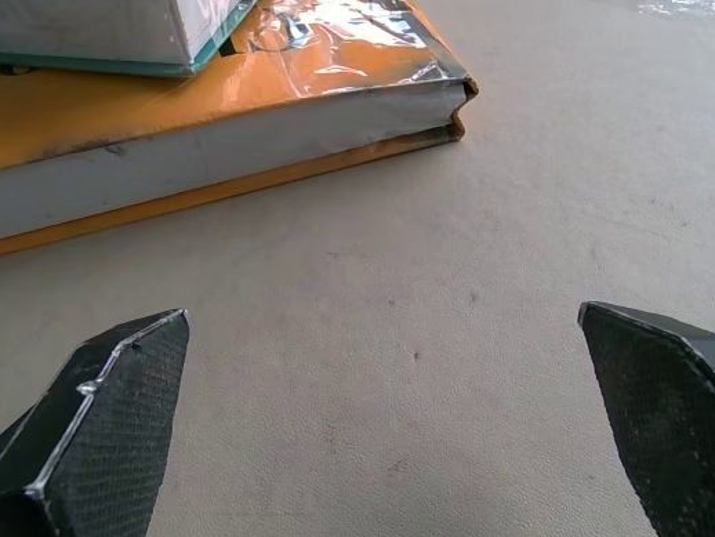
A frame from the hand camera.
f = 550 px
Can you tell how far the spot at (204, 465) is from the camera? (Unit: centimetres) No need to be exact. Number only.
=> 11
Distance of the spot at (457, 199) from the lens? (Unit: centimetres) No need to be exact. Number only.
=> 16
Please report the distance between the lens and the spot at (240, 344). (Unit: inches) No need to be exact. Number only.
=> 5
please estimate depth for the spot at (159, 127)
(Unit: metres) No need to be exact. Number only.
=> 0.14
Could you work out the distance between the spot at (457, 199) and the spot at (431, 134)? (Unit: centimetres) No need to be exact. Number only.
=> 3
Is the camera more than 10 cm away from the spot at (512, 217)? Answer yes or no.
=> Yes
